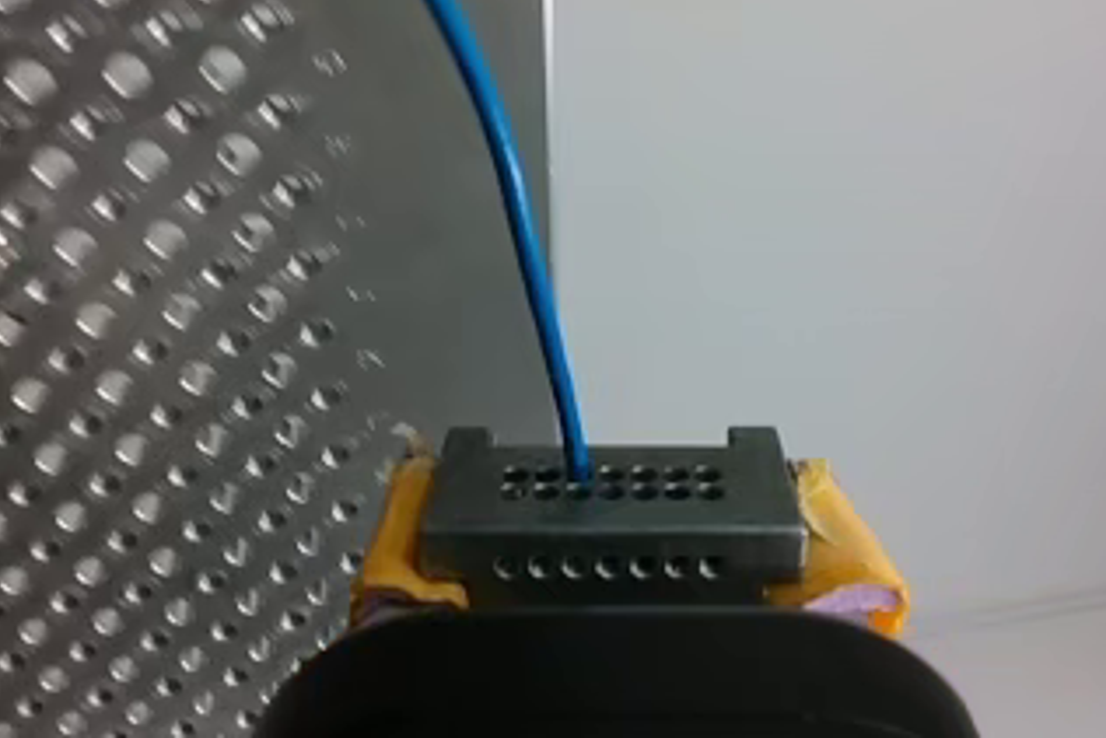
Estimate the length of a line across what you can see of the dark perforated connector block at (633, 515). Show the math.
Actual size: about 4.0 cm
Endpoints: (425, 515), (799, 515)
Apparent size = 799 - 425 = 374 px
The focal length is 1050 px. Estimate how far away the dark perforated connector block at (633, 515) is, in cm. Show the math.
Depth = focal length * actual size / apparent size = 1050 * 4.0 / 374 = 11.2 cm
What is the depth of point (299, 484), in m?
0.298
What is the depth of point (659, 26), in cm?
90.7
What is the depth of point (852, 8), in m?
0.941
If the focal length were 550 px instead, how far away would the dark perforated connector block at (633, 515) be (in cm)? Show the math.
Depth = focal length * actual size / apparent size = 550 * 4.0 / 374 = 5.9 cm
